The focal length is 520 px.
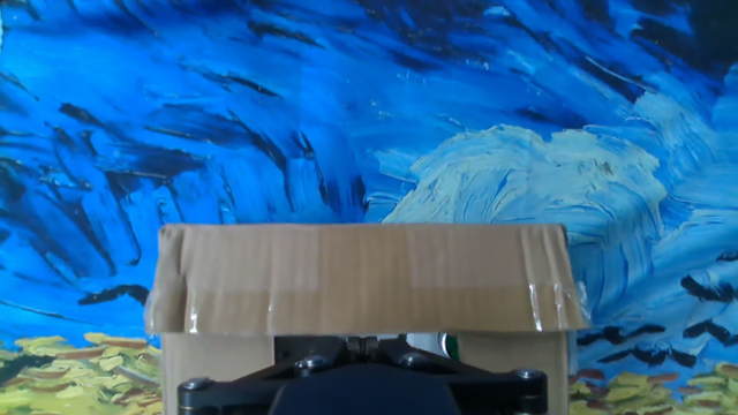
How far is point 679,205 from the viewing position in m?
0.415

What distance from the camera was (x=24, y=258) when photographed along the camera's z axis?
0.402 metres

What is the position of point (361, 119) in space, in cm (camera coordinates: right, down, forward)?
(-0.9, -6.7, 41.4)

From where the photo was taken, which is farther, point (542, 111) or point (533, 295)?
point (542, 111)

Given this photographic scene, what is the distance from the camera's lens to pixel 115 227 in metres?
0.405

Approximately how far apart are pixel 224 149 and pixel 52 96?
14.0cm

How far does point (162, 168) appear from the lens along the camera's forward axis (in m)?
0.409

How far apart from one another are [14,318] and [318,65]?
0.305m

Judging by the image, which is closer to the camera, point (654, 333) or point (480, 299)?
point (480, 299)

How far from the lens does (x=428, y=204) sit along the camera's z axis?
411mm

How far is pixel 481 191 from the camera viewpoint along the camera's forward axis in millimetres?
413

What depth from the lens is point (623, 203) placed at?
0.412 metres

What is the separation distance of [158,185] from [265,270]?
0.192m

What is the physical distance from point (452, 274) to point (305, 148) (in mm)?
197

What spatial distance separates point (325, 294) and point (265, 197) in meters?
0.174

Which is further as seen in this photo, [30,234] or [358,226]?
[30,234]

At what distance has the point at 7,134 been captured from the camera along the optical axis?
40.8 centimetres

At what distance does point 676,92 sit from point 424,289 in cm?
30.4

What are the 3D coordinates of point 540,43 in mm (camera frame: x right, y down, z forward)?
(135, -129, 422)

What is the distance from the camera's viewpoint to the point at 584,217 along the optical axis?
41.1cm

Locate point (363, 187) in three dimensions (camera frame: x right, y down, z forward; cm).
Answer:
(-0.7, -1.2, 41.1)
